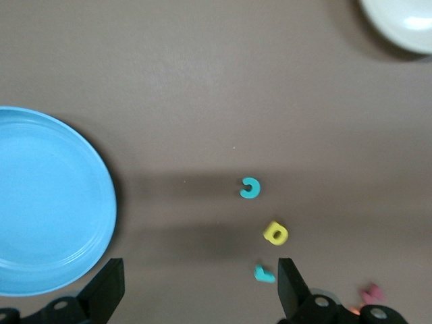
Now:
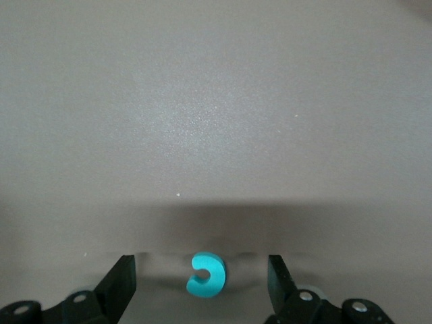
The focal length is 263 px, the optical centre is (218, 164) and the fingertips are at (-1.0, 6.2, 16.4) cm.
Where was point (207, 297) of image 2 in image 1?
[250, 198]
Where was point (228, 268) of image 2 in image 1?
[261, 184]
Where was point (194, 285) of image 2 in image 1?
[244, 192]
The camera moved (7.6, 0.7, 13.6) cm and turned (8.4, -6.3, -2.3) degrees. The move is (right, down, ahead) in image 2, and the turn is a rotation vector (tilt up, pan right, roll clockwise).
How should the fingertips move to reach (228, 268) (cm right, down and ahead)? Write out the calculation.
Match in image 1: (261, 184)
Lens distortion: small
Corrected for the turn = (261, 184) rotated by (-8.4, 6.3, 2.3) degrees = (291, 227)
Disparity in x = 291 − 228 = 63 px
Pixels from centre = 291 − 218 = 73 px
Depth = (focal length × move right − pixels from centre × move ahead) ÷ disparity = (263 × 7.6 − 73 × 13.6) ÷ 63 = (1998.8 − 992.8) ÷ 63 = 1006 ÷ 63 = 16.0 cm
Right of the camera = (x − centre x) × depth ÷ focal length = (228 − 218) × 16.0 ÷ 263 = 0.6 cm
Down from the camera = (y − centre y) × depth ÷ focal length = (268 − 164) × 16.0 ÷ 263 = 6.3 cm
Offset = (right, down, depth) − fingertips = (0.6, 6.3, 16.0) − (-1.0, 6.2, 16.4) = (1.6, 0.1, -0.4) cm
Would the fingertips close on that exact spot? yes
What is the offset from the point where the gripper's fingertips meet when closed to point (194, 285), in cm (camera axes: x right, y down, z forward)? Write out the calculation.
Match in image 1: (244, 192)
Lens distortion: small
Corrected for the turn = (244, 192) rotated by (-8.4, 6.3, 2.3) degrees = (273, 234)
Disparity in x = 273 − 194 = 79 px
Pixels from centre = 273 − 218 = 55 px
Depth = (focal length × move right − pixels from centre × move ahead) ÷ disparity = (263 × 7.6 − 55 × 13.6) ÷ 79 = (1998.8 − 748) ÷ 79 = 1250.8 ÷ 79 = 15.8 cm
Right of the camera = (x − centre x) × depth ÷ focal length = (194 − 218) × 15.8 ÷ 263 = -1.4 cm
Down from the camera = (y − centre y) × depth ÷ focal length = (285 − 164) × 15.8 ÷ 263 = 7.3 cm
Offset = (right, down, depth) − fingertips = (-1.4, 7.3, 15.8) − (-1.0, 6.2, 16.4) = (-0.4, 1.1, -0.6) cm
Would the fingertips close on that exact spot? maybe
